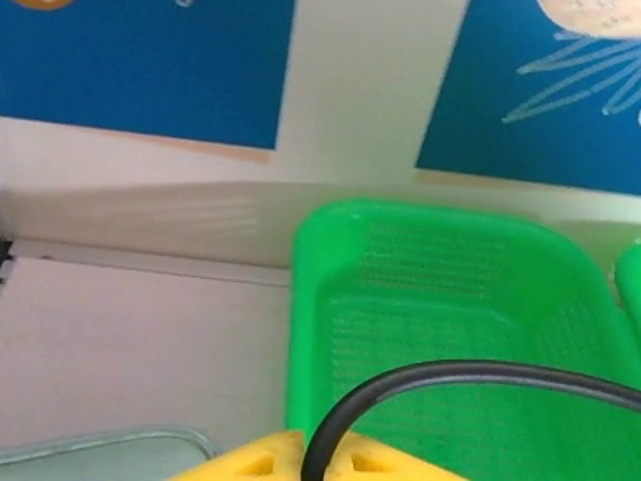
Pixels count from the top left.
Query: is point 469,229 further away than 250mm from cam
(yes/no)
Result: yes
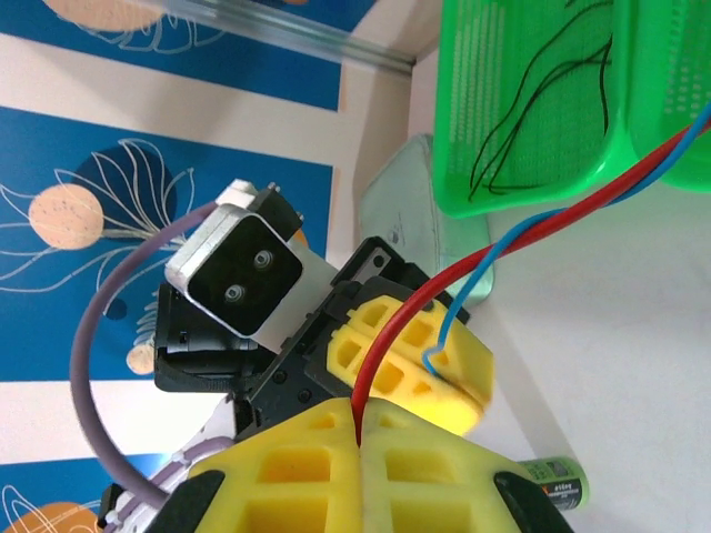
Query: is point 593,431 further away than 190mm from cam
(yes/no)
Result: yes
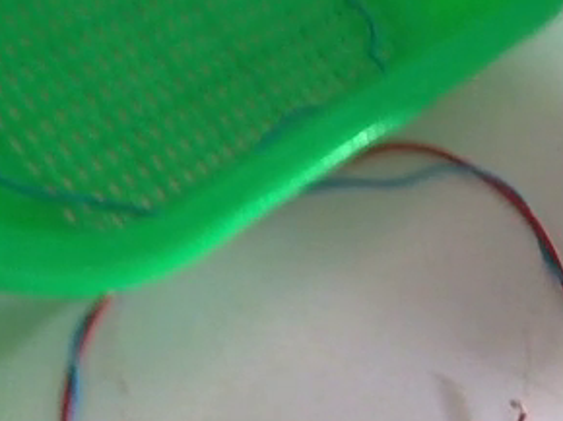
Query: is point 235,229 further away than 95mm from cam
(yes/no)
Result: yes
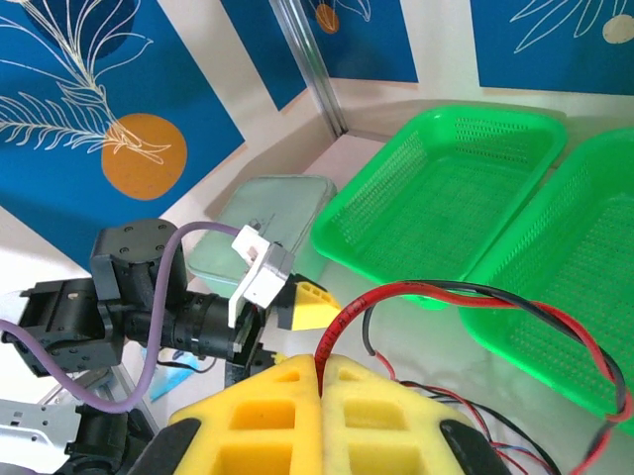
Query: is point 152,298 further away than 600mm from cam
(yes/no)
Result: no
